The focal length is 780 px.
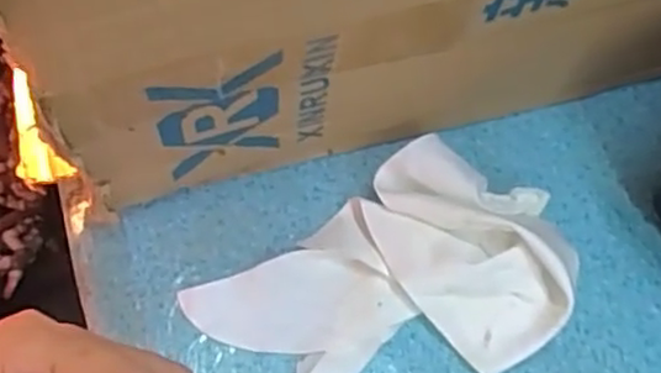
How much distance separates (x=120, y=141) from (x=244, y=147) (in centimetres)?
6.5

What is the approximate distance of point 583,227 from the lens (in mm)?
380

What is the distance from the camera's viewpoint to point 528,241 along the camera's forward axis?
1.103 feet

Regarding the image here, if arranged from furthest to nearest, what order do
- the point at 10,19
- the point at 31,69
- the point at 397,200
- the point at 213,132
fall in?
the point at 397,200 > the point at 213,132 > the point at 31,69 > the point at 10,19

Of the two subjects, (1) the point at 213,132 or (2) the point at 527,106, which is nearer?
(1) the point at 213,132

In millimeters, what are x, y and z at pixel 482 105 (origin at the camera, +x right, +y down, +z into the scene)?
(73, -39, 381)

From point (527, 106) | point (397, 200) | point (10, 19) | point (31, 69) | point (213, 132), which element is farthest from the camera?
point (527, 106)

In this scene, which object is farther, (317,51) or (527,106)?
(527,106)

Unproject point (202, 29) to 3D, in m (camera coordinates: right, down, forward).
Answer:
(-0.040, -0.050, 0.246)

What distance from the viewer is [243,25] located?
0.826ft

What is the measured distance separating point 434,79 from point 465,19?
45 mm

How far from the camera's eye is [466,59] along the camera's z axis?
327mm

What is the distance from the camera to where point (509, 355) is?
0.340m

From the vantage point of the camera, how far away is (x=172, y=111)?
0.291 metres

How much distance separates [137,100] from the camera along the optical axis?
27.2cm

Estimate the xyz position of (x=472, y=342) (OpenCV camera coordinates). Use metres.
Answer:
(0.062, 0.068, 0.344)

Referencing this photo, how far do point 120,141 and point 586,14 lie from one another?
19.2cm

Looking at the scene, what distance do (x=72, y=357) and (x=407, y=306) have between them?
0.168 metres

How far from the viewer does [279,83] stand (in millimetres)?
299

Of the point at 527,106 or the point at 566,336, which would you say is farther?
the point at 527,106

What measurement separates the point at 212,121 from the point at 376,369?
12.8 cm

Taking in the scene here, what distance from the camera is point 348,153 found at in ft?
1.274

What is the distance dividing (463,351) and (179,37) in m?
0.187
